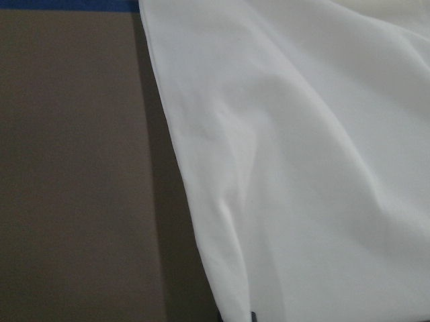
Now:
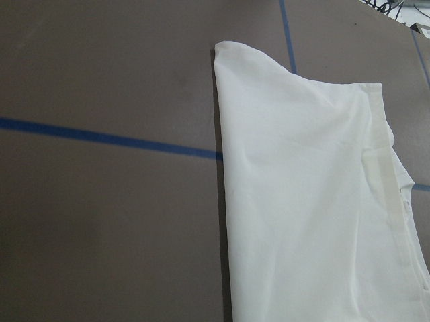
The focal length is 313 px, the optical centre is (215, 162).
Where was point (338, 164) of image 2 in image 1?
out of view
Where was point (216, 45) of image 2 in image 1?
out of view
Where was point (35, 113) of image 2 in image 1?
out of view
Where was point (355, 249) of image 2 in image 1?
out of view
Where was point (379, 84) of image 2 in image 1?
out of view
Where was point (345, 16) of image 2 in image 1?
out of view
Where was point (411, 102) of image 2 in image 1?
out of view
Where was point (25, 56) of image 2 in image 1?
out of view
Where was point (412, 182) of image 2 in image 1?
out of view
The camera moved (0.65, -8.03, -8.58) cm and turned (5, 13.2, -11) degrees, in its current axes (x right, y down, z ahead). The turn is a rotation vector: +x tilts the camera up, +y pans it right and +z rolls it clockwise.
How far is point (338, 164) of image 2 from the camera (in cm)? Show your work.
Same point in image 1: out of view, so can't triangulate
Depth by eye ≈ 42.8 cm
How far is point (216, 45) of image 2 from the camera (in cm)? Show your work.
Same point in image 1: out of view, so can't triangulate
Depth by eye ≈ 39.4 cm
